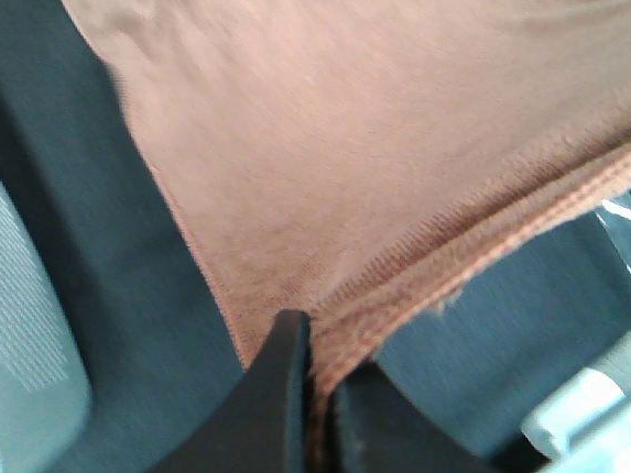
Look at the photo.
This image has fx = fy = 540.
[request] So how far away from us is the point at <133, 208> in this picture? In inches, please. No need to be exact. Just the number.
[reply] 17
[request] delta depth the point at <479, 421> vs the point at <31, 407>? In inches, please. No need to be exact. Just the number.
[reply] 6
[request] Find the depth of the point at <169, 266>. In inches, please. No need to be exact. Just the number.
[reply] 17
